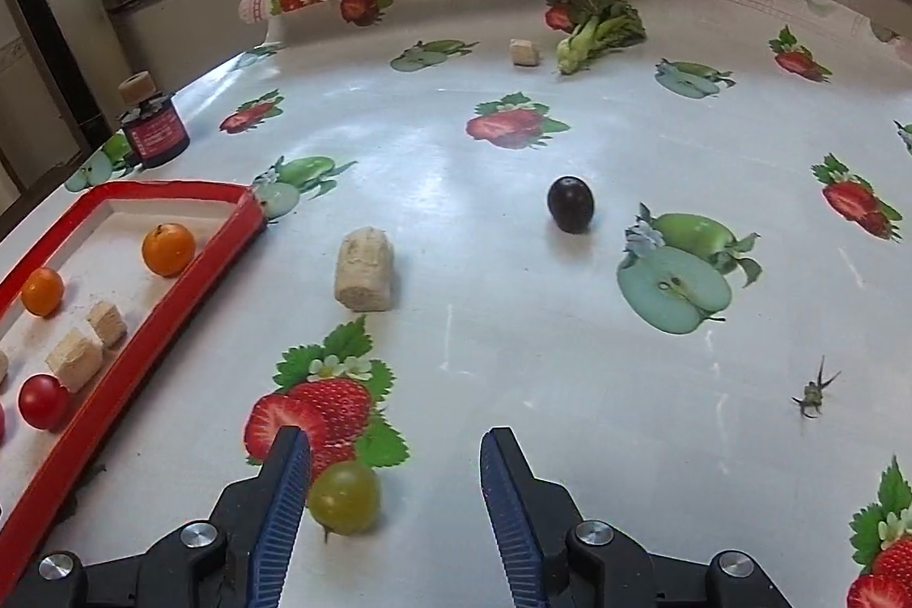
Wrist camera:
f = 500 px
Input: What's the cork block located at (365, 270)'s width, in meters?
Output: About 0.028 m.
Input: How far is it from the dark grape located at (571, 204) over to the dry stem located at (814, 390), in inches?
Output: Around 6.0 in.
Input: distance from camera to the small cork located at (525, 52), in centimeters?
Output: Approximately 40.0 cm.
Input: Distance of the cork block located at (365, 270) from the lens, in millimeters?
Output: Roughly 230 mm from the viewpoint.
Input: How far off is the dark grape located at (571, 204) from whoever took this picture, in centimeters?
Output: I'd say 24.0 cm.
